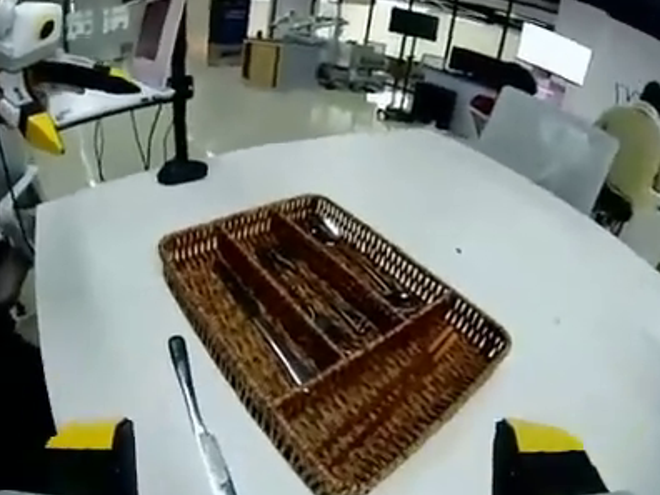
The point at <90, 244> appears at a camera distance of 17.3 inches.
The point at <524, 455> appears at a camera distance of 2.9 inches.
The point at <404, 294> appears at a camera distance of 17.0 inches.
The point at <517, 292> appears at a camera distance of 19.4 inches.
